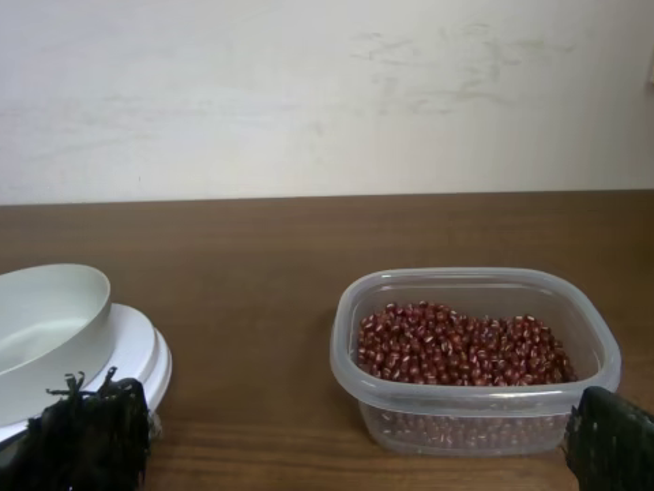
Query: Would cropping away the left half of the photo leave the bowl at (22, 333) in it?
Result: no
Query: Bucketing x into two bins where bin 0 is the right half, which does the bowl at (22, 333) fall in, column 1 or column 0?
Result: column 1
